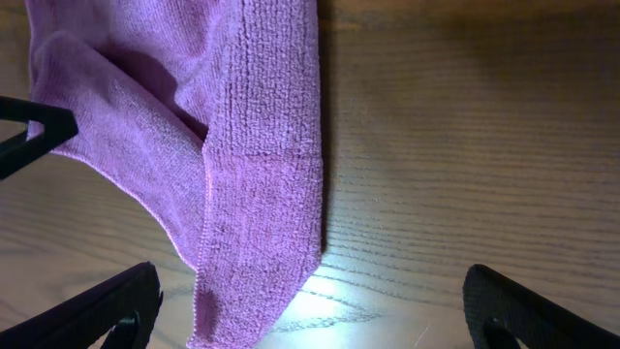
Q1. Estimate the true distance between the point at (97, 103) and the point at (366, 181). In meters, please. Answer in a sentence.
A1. As the crow flies, the point at (97, 103) to the point at (366, 181) is 0.189 meters.

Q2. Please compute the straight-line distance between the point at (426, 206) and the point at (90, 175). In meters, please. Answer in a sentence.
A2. The segment joining the point at (426, 206) and the point at (90, 175) has a length of 0.253 meters.

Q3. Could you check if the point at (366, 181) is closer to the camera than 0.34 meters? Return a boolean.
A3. true

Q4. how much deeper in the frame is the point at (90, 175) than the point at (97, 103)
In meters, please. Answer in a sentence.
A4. Compared with the point at (97, 103), the point at (90, 175) is farther from the lens by 0.037 meters.

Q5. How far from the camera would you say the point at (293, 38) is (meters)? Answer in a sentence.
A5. The distance from the camera to the point at (293, 38) is 0.169 meters.

